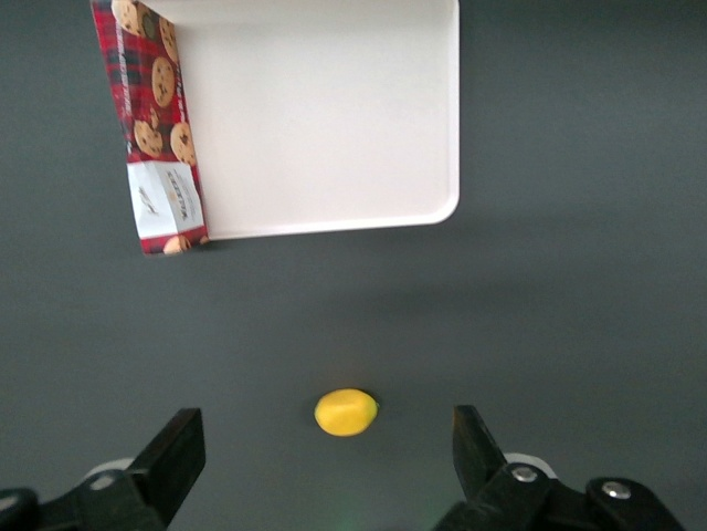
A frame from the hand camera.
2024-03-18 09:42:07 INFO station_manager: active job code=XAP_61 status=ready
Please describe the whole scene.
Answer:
A white tray with rounded corners sits at the top of a dark grey surface, with a red tartan package with cookie pictures along its left edge. A small yellow object that looks like a lemon lies by itself nearer the bottom. Two black gripper fingers reach in from the lower corners.
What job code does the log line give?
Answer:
XAP_61
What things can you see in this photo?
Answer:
There is a white tray, a red tartan cookie package, a yellow lemon-like fruit and two black gripper fingers on a dark grey surface.
hey which is further back, pixel (x=166, y=51) or pixel (x=93, y=308)
Reply in plain English.
Answer:
Pixel (x=93, y=308), by depth.
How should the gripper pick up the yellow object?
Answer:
Gently, closing on both sides.
